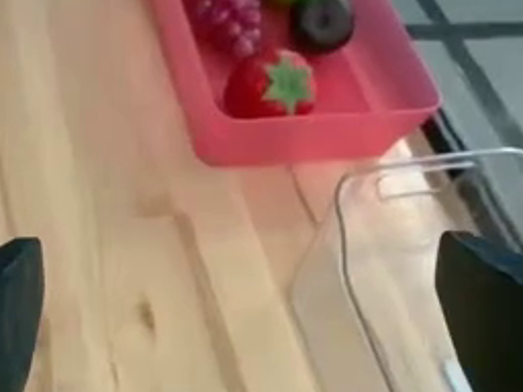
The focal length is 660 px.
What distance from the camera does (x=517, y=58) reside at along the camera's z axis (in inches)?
85.72

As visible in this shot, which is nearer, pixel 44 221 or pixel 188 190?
pixel 44 221

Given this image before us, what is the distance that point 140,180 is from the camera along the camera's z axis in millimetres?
465

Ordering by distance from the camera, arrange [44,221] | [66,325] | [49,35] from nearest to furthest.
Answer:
[66,325], [44,221], [49,35]

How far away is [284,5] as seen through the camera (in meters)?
0.598

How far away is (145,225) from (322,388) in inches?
6.05

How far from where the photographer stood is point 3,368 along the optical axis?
3.30 inches

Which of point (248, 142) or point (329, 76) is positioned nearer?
point (248, 142)

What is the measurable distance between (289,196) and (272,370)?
0.439 feet

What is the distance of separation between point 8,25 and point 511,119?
1760 mm

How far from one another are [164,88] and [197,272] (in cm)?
16.0

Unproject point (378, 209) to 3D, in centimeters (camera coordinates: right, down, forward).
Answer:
(8.8, 0.9, 52.2)

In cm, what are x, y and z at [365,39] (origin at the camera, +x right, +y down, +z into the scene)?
(8.9, -13.8, 58.8)

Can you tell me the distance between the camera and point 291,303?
0.452 metres

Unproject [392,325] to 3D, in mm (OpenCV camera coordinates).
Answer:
(88, 87, 469)

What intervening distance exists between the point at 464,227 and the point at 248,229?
18.0cm

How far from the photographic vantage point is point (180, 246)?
1.469 feet

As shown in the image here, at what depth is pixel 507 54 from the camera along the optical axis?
2.173 meters

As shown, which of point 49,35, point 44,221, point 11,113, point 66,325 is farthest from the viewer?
point 49,35

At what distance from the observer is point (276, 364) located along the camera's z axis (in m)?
0.426

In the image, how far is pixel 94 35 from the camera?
1.724 ft

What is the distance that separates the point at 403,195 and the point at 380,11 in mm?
158

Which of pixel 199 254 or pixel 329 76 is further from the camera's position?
pixel 329 76
